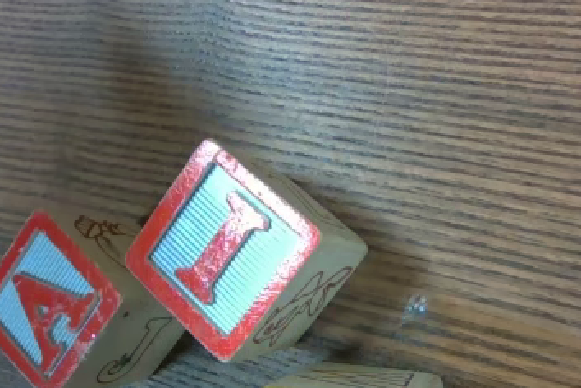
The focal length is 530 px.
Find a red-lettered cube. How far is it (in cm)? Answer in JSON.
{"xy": [74, 321], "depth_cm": 10.5}
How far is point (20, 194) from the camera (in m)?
0.15
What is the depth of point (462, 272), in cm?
11.1
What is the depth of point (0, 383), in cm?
15.0
